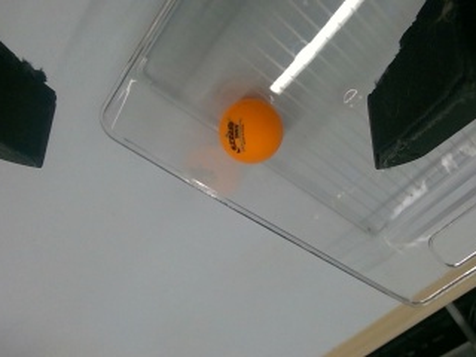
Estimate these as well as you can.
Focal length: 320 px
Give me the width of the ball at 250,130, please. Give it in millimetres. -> About 39 mm
